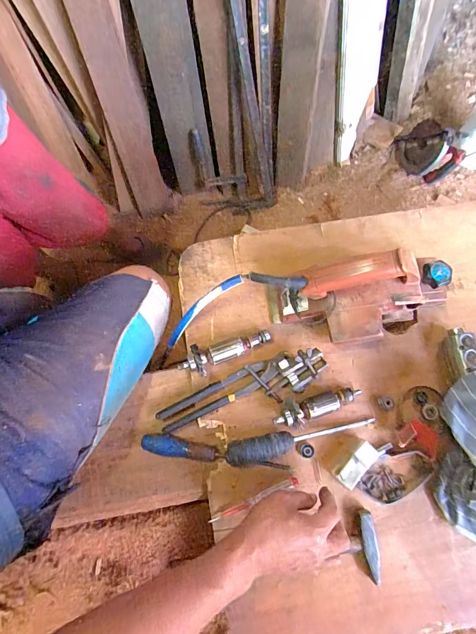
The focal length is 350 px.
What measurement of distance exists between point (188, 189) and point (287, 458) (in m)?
1.215

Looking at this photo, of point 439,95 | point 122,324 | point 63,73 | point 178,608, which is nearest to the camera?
point 178,608

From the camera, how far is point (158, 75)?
47.20 inches

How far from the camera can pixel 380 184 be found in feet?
5.076

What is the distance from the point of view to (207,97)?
1.241 meters

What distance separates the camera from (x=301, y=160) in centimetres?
137.1

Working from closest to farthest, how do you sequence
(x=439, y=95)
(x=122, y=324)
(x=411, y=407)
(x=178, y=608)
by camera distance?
(x=178, y=608) < (x=122, y=324) < (x=411, y=407) < (x=439, y=95)

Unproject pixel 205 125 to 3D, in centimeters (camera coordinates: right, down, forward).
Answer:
(-12.0, -71.3, 130.8)

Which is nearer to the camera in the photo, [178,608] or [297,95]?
[178,608]

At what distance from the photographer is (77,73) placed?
1.200 meters

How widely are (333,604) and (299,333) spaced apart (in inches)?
15.40

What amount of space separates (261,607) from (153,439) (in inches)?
10.94

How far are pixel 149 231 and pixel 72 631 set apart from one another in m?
1.237

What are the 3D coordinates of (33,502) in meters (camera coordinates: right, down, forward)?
(-0.238, 0.216, 0.409)

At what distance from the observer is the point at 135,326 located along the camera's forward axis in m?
0.507

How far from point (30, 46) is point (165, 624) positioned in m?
1.503

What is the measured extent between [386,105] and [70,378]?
1.660m

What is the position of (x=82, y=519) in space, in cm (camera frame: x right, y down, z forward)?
(-22.9, 29.8, 51.6)

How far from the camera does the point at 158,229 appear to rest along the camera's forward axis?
138.0 centimetres

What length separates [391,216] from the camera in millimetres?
621

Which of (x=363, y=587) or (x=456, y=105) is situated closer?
(x=363, y=587)

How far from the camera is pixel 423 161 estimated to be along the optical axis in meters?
1.396

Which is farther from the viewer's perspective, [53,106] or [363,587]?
[53,106]
